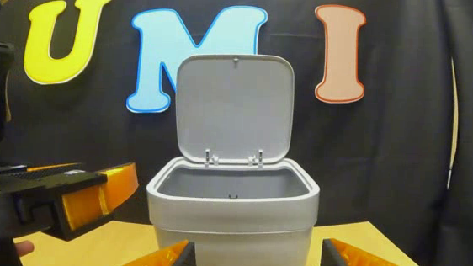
The lid is roughly 19.1 centimetres across.
Along the camera's viewing axis, the lid is 41.7 centimetres out.
